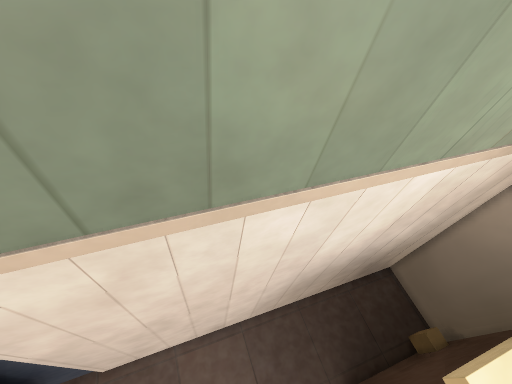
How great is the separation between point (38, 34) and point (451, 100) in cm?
47.1

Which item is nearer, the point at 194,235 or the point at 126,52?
the point at 126,52

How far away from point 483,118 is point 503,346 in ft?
1.559

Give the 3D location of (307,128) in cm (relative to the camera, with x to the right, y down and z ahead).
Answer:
(6.3, -7.8, 30.9)

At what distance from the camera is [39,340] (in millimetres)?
555

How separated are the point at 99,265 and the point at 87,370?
98.4cm

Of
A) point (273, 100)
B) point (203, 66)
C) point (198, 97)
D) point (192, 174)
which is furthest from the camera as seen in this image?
point (192, 174)

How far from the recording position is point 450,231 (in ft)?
3.855

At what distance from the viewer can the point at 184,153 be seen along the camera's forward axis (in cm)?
27.3

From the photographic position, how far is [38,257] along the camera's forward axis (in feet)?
1.050

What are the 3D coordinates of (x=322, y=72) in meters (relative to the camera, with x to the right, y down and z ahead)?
(0.066, -0.119, 0.252)

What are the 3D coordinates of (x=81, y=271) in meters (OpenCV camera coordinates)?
(-0.269, 0.123, 0.390)

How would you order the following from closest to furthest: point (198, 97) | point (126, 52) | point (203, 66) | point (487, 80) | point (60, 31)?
point (60, 31)
point (126, 52)
point (203, 66)
point (198, 97)
point (487, 80)

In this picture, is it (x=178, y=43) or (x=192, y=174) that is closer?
(x=178, y=43)

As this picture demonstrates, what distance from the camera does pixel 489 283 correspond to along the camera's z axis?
106.3 centimetres

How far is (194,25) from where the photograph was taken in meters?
0.182

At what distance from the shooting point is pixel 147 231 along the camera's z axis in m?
0.357

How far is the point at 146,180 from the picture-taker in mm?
286

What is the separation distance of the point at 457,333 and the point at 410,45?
5.036 ft

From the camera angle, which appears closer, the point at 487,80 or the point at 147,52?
the point at 147,52

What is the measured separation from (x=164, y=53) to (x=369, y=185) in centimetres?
42.9

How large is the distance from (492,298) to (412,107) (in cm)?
119.9

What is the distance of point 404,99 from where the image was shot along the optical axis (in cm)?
32.9
